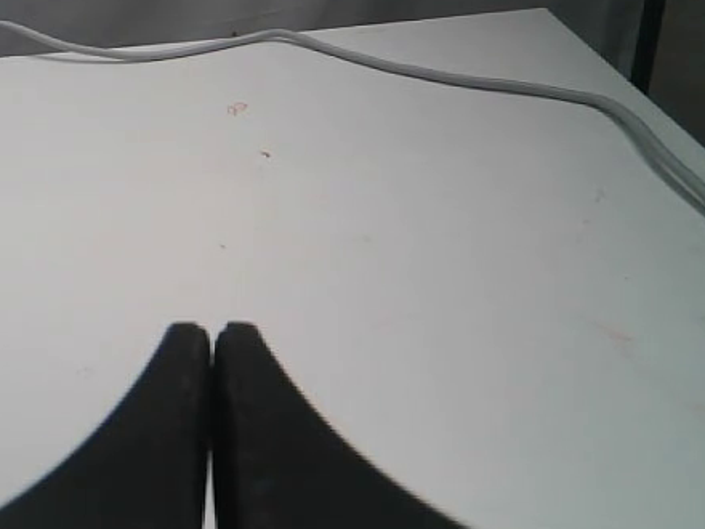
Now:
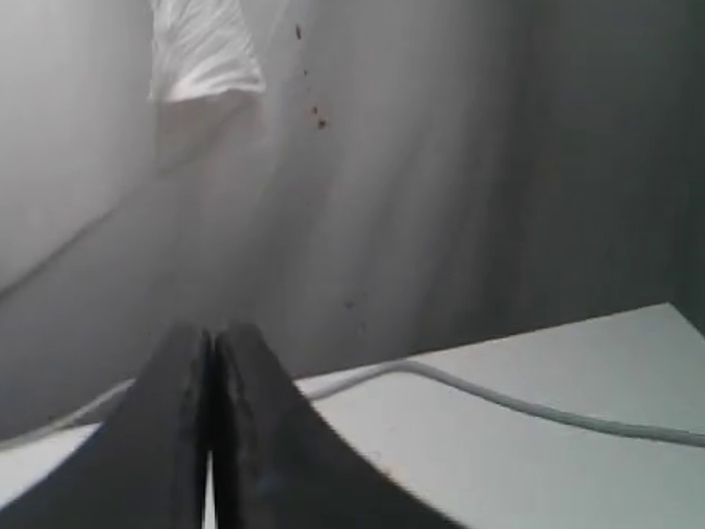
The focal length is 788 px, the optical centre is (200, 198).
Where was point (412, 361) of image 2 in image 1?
[290, 33]
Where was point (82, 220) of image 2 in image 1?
out of view
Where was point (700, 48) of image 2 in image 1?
out of view
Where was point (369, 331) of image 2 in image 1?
hidden
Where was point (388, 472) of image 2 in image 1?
[247, 103]
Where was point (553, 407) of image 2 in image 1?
[419, 69]
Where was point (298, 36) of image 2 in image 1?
out of view
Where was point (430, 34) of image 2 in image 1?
out of view
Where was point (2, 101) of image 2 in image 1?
out of view
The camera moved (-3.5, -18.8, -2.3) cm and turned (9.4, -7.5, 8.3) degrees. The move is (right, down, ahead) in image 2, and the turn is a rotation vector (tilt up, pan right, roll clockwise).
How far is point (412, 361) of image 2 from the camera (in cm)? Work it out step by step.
Match in image 1: (290, 33)
Lens distortion: small
Without the rotation = (290, 33) rotated by (-9.4, 7.5, -8.3) degrees = (378, 144)
Shift in y = 144 - 361 = -217 px
Pixels from centre = 144 - 198 = -54 px
Depth = (focal length * move down - pixels from centre * move ahead) / shift = (788 * (-18.8) - (-54) * (-2.3)) / (-217) = (-14814.4 - 124.2) / (-217) = -14938.6 / (-217) = 68.8 cm
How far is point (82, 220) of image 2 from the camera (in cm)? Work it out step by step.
Match in image 1: out of view, so can't triangulate
Depth by eye: about 91.9 cm
